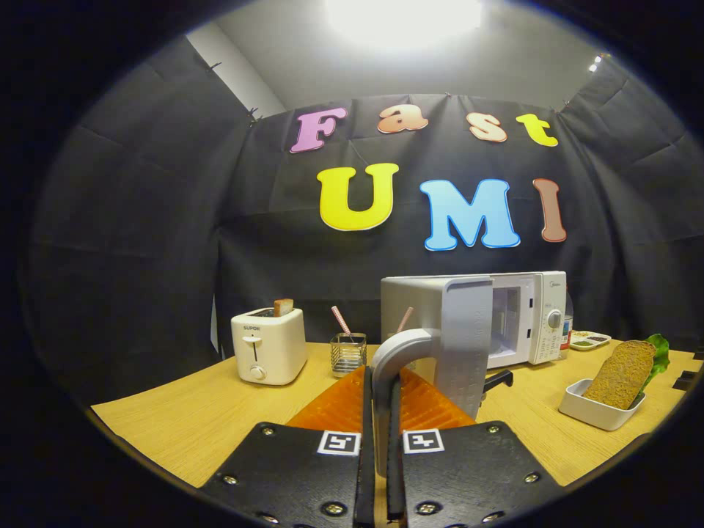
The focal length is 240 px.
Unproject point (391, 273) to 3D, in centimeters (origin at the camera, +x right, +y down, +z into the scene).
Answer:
(12.8, 3.4, 78.1)

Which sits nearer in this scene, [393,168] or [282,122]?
[393,168]

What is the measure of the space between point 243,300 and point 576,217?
1.41m

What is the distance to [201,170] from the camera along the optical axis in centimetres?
77.5

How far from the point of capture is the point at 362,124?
37.24 inches

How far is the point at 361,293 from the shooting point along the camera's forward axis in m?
0.80

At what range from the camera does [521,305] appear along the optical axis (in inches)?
15.51

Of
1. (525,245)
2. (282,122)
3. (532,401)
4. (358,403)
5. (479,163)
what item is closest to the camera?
(358,403)

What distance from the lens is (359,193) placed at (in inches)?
33.28

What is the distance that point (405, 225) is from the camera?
2.587 feet

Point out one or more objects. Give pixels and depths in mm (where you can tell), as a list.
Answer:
- worktop (198, 419)
- white boxy microwave (529, 316): 386 mm

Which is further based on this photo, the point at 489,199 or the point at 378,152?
the point at 378,152

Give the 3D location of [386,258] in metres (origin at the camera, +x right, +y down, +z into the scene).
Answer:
(0.115, -0.021, 0.790)

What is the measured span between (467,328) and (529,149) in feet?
3.73

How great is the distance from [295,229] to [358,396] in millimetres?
828

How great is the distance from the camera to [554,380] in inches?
11.20

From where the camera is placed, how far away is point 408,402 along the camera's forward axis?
9.1cm

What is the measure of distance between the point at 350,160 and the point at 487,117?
0.73 m
